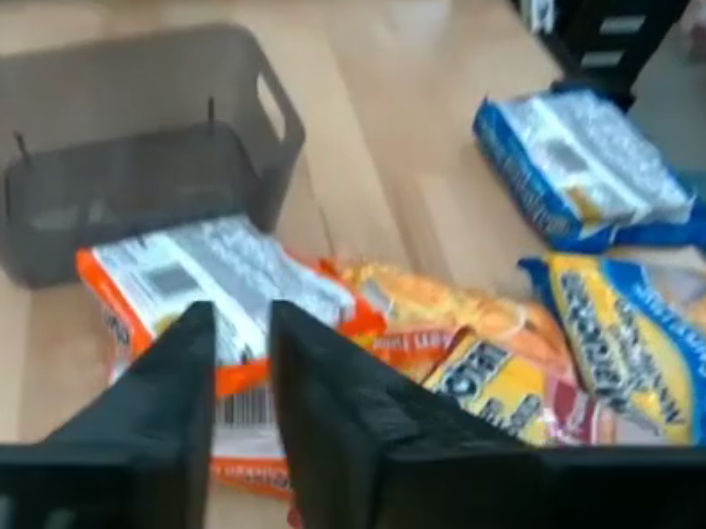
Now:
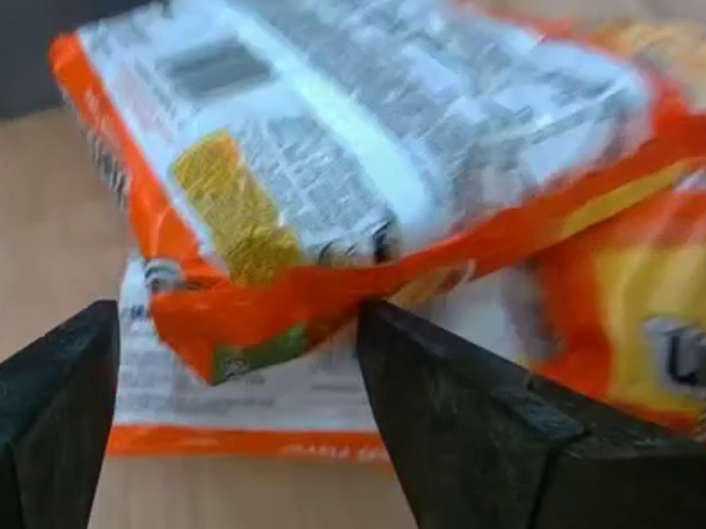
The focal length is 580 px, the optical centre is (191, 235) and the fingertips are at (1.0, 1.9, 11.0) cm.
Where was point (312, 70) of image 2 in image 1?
[216, 285]
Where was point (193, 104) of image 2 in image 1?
[162, 297]
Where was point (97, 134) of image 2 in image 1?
[108, 306]
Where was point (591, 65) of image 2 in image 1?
[332, 288]
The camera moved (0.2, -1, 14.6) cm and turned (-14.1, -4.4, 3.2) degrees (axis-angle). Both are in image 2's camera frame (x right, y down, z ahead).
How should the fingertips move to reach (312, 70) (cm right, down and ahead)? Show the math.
In image 1: (216, 285)
Lens distortion: small
With the camera's turn undone = (216, 285) rotated by (14.1, 4.4, -3.2) degrees = (260, 138)
Shift in y = 138 - 70 = 68 px
Pixels from centre = 138 - 235 = -97 px
Depth = (focal length * move down - pixels from centre * move ahead) / shift = (580 * (-1) - (-97) * 14.6) / 68 = (-580 - (-1416.2)) / 68 = 836.2 / 68 = 12.3 cm
Right of the camera = (x - centre x) * depth / focal length = (312 - 191) * 12.3 / 580 = 2.6 cm
Down from the camera = (y - centre y) * depth / focal length = (70 - 235) * 12.3 / 580 = -3.5 cm
From the fingertips = (right, down, depth) - fingertips = (2.6, -3.5, 12.3) - (1.0, 1.9, 11.0) = (1.6, -5.4, 1.3) cm
Between the fingers? no
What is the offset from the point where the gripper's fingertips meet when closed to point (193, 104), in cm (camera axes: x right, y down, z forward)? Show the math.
In image 1: (162, 297)
Lens distortion: small
With the camera's turn undone = (162, 297) rotated by (14.1, 4.4, -3.2) degrees = (206, 154)
Shift in y = 154 - 104 = 50 px
Pixels from centre = 154 - 235 = -81 px
Depth = (focal length * move down - pixels from centre * move ahead) / shift = (580 * (-1) - (-81) * 14.6) / 50 = (-580 - (-1182.6)) / 50 = 602.6 / 50 = 12.1 cm
Right of the camera = (x - centre x) * depth / focal length = (193 - 191) * 12.1 / 580 = 0.0 cm
Down from the camera = (y - centre y) * depth / focal length = (104 - 235) * 12.1 / 580 = -2.7 cm
From the fingertips = (right, down, depth) - fingertips = (0.0, -2.7, 12.1) - (1.0, 1.9, 11.0) = (-1.0, -4.6, 1.1) cm
Between the fingers? no
